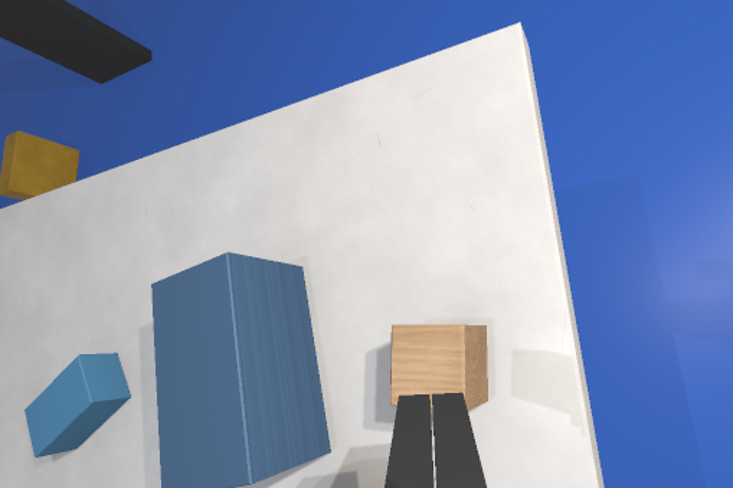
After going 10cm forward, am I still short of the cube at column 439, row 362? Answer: Nope.
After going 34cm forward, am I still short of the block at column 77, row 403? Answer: Nope.
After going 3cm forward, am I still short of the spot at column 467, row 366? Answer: Yep.
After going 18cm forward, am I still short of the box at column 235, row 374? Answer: Nope.
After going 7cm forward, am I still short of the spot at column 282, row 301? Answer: Yep.
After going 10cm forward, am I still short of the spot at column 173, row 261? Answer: Yep.
